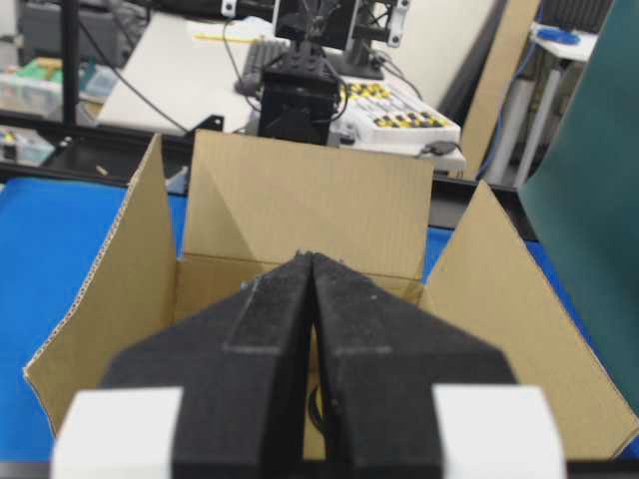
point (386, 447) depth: 3.1 inches
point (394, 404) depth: 3.2 inches
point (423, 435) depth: 3.1 inches
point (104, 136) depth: 40.3 inches
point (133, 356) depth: 3.8 inches
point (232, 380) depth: 3.4 inches
